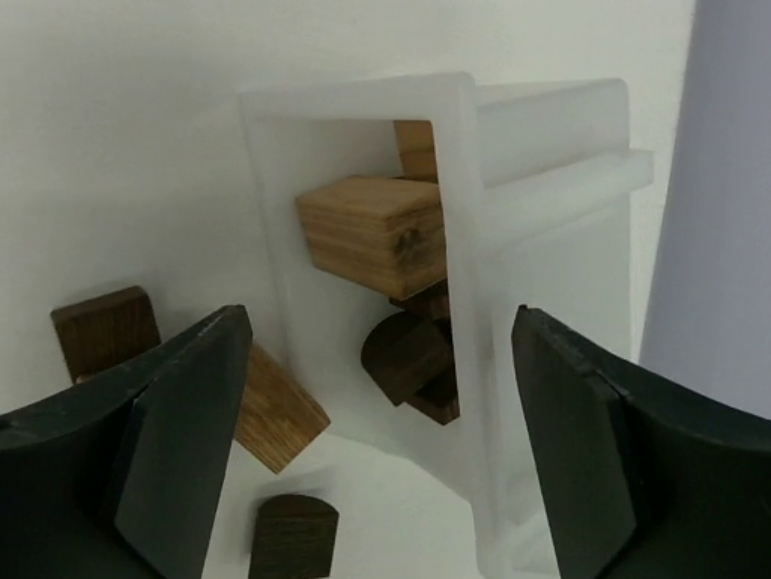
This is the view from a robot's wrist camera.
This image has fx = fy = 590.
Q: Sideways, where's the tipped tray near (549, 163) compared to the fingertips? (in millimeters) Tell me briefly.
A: Probably 47 mm to the right.
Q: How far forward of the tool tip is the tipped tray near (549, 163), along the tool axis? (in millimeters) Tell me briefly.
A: Roughly 41 mm.
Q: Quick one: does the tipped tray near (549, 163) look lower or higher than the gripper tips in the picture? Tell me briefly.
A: In the picture, the tipped tray near (549, 163) appears higher than the gripper tips.
